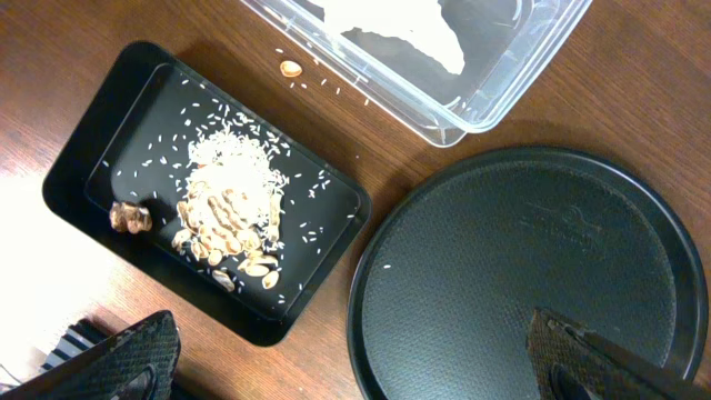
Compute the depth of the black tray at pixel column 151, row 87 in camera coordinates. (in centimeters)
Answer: 36.4 cm
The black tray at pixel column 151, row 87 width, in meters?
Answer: 0.189 m
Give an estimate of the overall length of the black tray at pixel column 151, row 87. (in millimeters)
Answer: 274 mm
